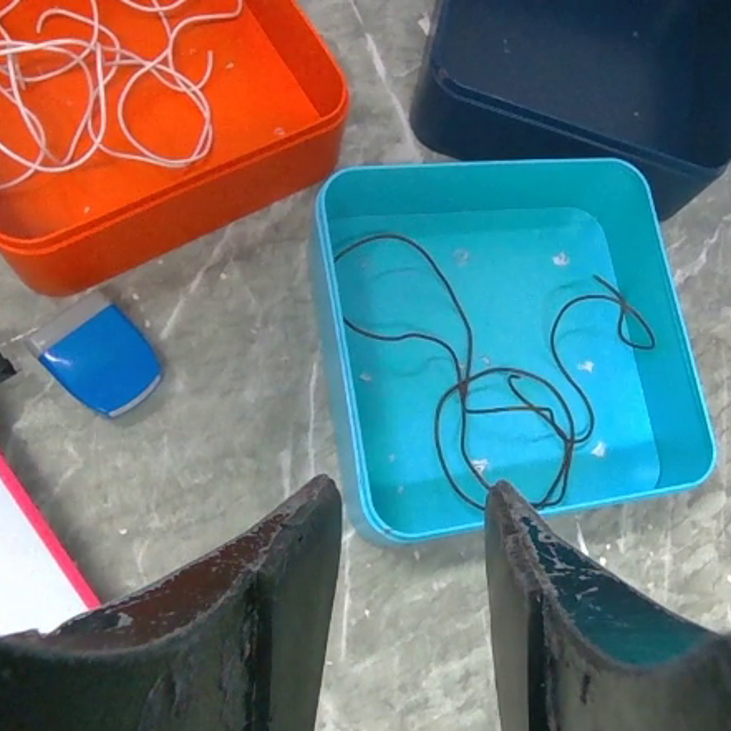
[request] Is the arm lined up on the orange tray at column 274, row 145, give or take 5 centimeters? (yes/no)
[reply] no
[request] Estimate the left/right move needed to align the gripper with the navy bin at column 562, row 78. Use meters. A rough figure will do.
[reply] right 0.08 meters
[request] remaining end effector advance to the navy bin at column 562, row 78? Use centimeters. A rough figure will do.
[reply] approximately 38 centimeters
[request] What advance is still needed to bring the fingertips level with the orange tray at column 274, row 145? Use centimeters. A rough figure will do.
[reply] approximately 23 centimeters
